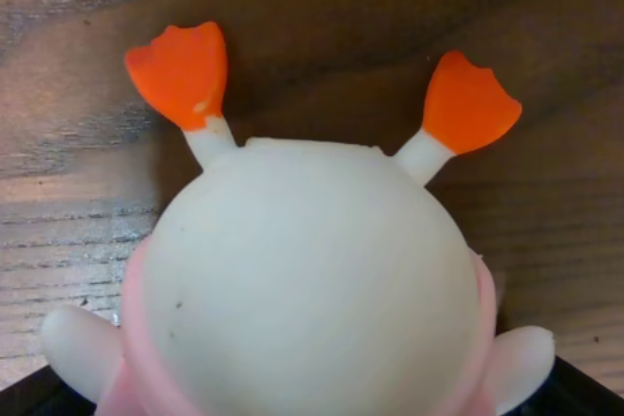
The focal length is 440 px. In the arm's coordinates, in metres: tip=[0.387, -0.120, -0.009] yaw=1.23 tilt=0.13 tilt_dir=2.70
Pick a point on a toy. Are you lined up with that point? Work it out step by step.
Toy: at (312, 311)
Going straight down, the gripper lands at: (318, 351)
Error right in the image ≈ -0.001 m
Error up in the image ≈ 0.032 m
Image right, in the arm's axes = (cos(yaw), sin(yaw)) = (cos(1.23), sin(1.23)) = (0.334, 0.942)
Image up, in the arm's axes = (-sin(yaw), cos(yaw)) = (-0.942, 0.334)
Move = error right × image right + error up × image up = -0.001 × (0.334, 0.942) + 0.032 × (-0.942, 0.334) = (-0.030, 0.010) m
Target = tip + move = (0.387, -0.120) + (-0.030, 0.010) = (0.357, -0.110) m
Length of the move = √((-0.030)² + 0.010²) = 0.032 m
Lined up (within 0.02 m)? 0.032 ≥ 0.02, so no
